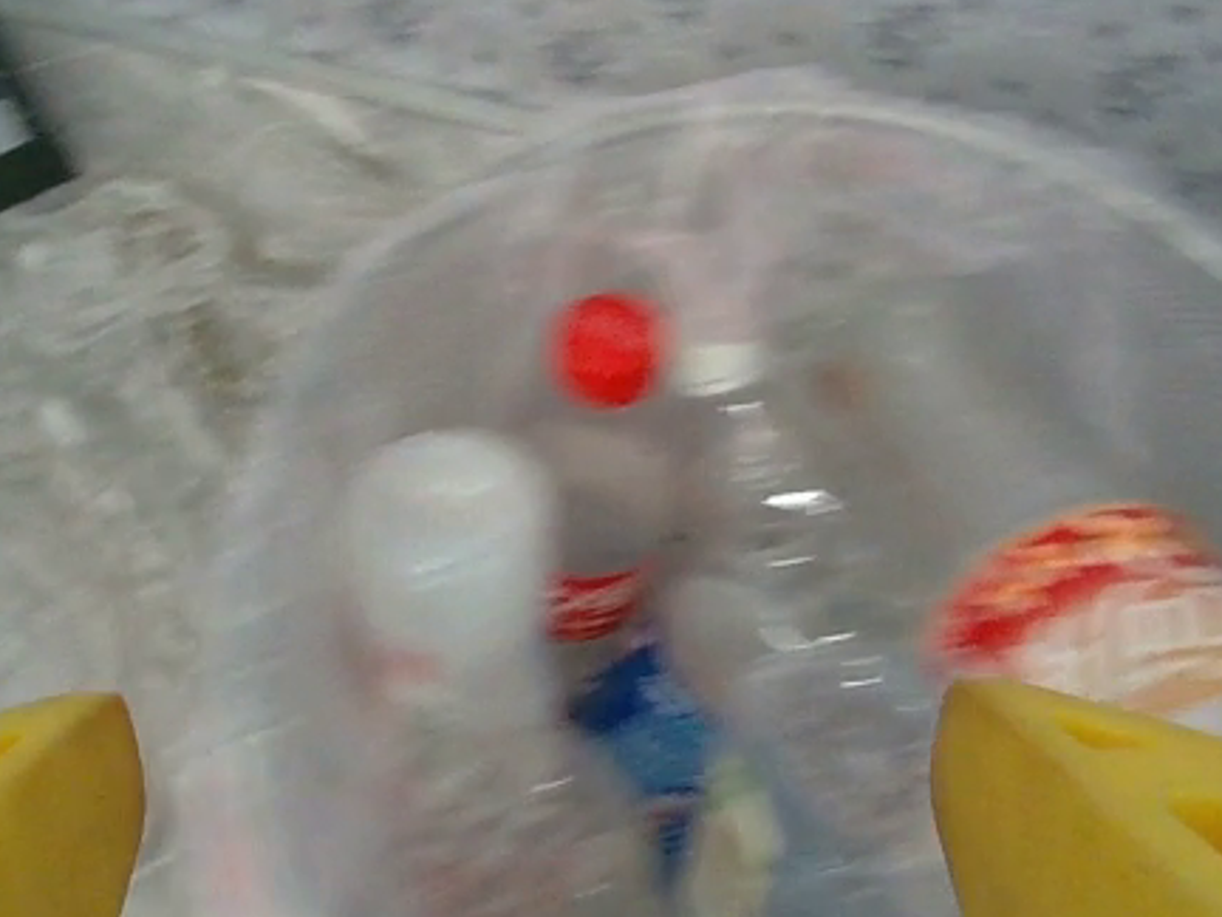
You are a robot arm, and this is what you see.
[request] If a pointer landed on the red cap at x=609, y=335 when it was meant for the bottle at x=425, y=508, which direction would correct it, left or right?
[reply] left
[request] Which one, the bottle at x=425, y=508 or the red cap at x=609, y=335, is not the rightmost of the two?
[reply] the bottle
